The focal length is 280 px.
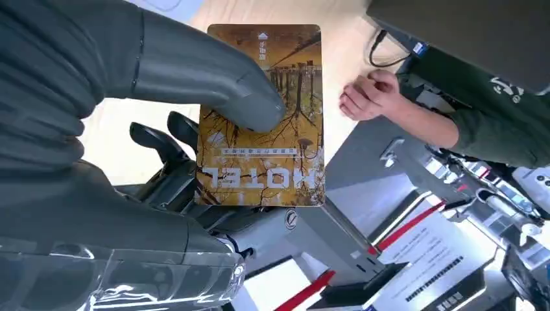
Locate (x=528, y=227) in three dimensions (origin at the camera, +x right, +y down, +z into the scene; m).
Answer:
(1.565, 0.434, 1.718)

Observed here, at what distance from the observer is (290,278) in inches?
143.26

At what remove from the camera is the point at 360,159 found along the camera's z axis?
3162 mm

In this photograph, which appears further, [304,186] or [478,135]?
[478,135]

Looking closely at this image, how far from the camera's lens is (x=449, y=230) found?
5489 millimetres

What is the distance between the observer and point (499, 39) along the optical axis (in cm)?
24.0

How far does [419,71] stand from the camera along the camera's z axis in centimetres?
80.0

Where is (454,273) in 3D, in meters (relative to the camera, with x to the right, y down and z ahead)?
(3.402, 2.206, 5.296)

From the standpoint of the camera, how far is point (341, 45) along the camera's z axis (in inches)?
16.61

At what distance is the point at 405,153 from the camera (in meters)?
3.540

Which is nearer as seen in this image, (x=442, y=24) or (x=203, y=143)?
(x=203, y=143)

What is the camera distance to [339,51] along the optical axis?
16.87 inches

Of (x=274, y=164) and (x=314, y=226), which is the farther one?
(x=314, y=226)

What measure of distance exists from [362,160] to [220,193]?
10.720 ft

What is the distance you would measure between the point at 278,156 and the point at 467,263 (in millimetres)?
6604

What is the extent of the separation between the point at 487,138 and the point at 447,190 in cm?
300.6

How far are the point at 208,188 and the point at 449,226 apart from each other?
654.2cm

